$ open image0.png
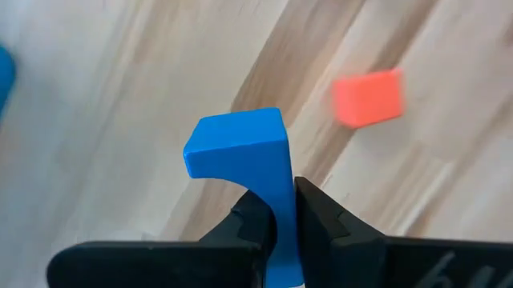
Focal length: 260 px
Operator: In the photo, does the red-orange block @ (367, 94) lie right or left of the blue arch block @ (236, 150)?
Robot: right
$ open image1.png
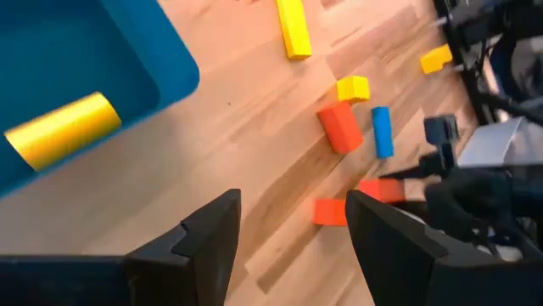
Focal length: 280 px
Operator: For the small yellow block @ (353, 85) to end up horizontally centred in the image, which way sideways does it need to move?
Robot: left
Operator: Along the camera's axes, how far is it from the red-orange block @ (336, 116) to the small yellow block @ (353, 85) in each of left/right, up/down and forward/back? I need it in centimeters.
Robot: right by 2.8, up by 4.3 and forward by 2.3
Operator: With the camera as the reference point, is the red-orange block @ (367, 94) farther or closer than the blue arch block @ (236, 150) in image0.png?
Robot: farther
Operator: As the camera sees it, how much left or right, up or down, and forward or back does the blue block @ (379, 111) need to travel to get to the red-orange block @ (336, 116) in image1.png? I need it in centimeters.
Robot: left by 8.2, down by 1.7 and back by 7.6
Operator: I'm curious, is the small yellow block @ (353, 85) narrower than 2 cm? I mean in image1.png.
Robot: no
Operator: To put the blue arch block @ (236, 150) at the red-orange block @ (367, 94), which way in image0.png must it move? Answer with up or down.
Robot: up
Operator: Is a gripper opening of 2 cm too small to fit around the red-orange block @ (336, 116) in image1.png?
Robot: yes
